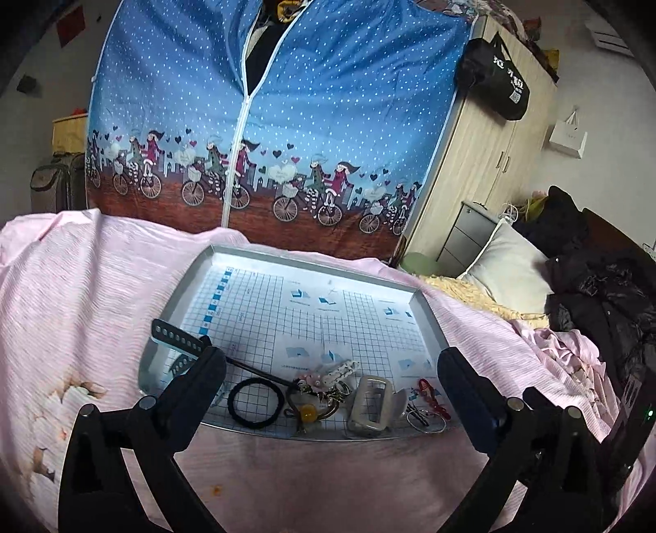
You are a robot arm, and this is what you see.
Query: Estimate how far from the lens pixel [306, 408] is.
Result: 20.8 cm
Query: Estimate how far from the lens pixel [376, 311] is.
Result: 38.8 cm
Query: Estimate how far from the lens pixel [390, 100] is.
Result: 73.9 cm
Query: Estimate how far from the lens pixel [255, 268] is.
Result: 37.6 cm
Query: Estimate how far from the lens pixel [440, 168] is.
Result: 100.4 cm
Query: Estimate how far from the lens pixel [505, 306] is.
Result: 63.2 cm
